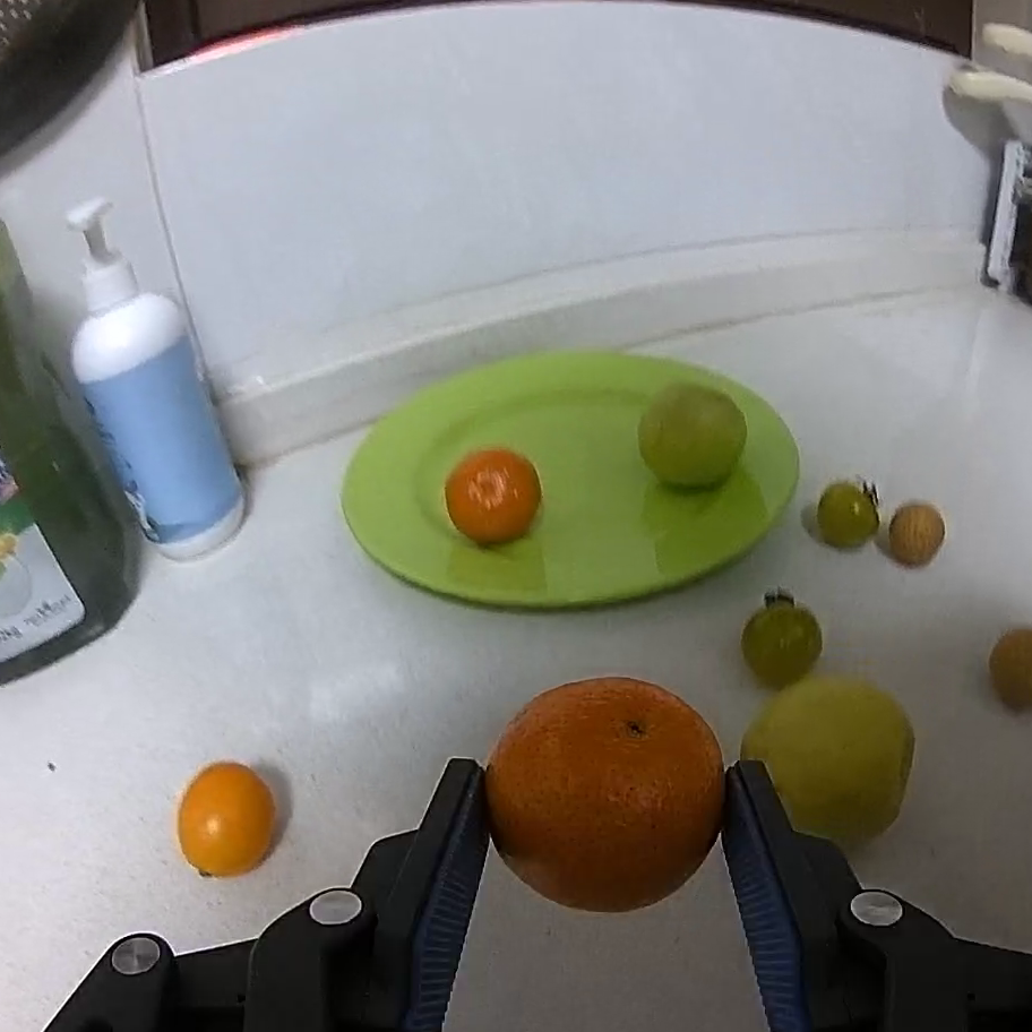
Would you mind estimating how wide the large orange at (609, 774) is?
I'd put it at 3.8 cm.
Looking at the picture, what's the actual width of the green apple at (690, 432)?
I'd say 4.9 cm.
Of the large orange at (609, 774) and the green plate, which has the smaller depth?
The large orange is nearer.
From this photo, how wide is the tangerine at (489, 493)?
Best guess: 4.0 cm.
